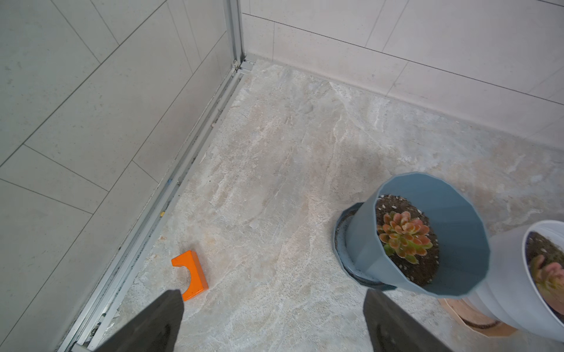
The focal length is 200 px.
By how much should the gripper move forward to bring its tips level with the reddish succulent at <404, 231>? About 14.0 cm.
From the jaws, how far left or right is the blue-grey pot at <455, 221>? 24.3 cm right.
Is the orange block found on the right side of the jaws from the camera's view? Answer yes or no. No.
What lateral correction lines the TCP up with the reddish succulent at <404, 231>? 17.0 cm right.
